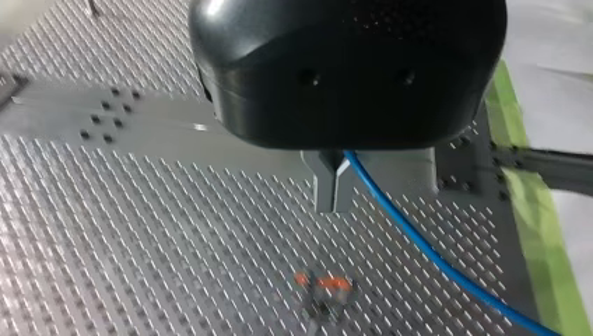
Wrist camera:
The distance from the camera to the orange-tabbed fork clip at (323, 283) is 43 cm.
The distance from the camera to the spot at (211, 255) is 44 cm.
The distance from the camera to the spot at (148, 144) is 54 cm.
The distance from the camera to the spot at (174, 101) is 60 cm.
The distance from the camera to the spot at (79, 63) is 64 cm.
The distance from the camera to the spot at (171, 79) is 63 cm.
